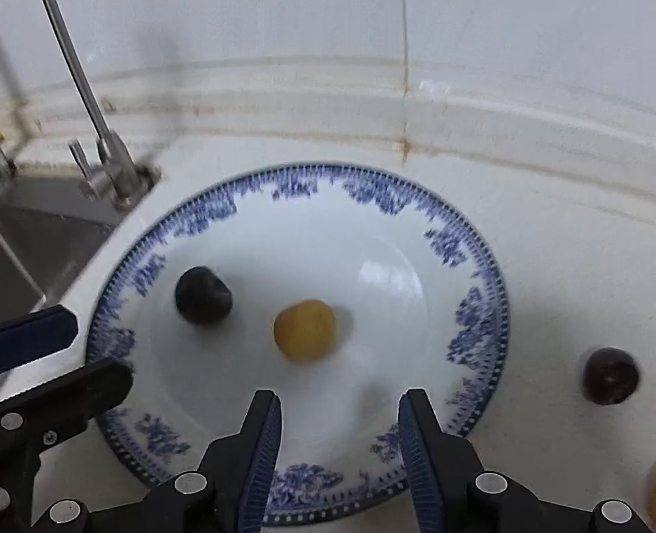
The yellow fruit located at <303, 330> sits 19.3cm from the camera.
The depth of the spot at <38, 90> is 43.0cm.
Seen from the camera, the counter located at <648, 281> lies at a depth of 20.7cm.
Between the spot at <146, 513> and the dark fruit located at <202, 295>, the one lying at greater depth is the dark fruit located at <202, 295>.
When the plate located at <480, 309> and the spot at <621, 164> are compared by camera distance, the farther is the spot at <621, 164>.
